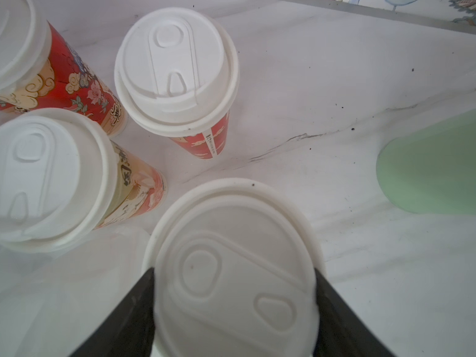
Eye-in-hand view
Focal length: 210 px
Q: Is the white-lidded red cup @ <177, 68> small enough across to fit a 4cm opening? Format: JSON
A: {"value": false}
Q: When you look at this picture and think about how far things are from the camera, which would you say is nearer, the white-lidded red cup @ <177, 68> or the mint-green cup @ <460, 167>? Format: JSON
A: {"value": "white-lidded red cup"}
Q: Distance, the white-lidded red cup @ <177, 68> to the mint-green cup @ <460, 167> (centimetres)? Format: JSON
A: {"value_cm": 26.7}
